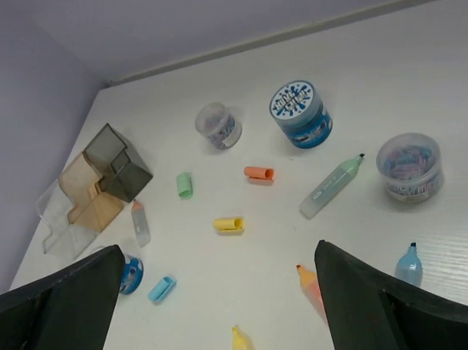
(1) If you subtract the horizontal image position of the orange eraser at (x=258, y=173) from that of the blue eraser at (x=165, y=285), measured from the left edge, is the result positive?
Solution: No
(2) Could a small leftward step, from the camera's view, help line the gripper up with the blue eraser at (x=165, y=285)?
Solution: Yes
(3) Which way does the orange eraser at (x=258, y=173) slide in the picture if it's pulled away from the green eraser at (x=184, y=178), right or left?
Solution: Right
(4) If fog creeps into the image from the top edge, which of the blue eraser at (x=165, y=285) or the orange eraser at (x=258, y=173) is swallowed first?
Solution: The orange eraser
